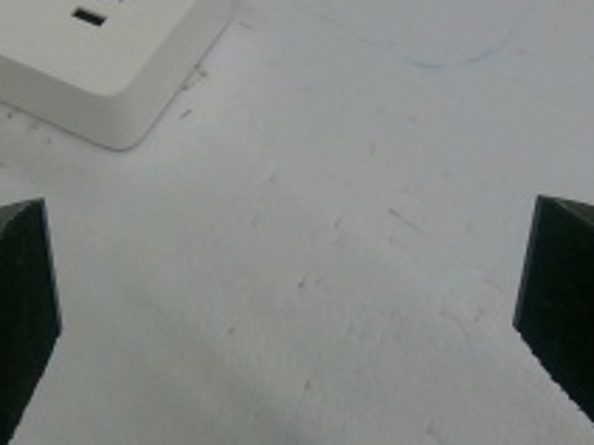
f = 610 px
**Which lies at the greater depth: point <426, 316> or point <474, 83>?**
point <474, 83>

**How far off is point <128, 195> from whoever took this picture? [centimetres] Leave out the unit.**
21.1

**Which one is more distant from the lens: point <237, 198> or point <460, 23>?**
point <460, 23>

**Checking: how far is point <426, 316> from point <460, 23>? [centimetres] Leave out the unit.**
13.5

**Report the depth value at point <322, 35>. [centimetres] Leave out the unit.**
25.9

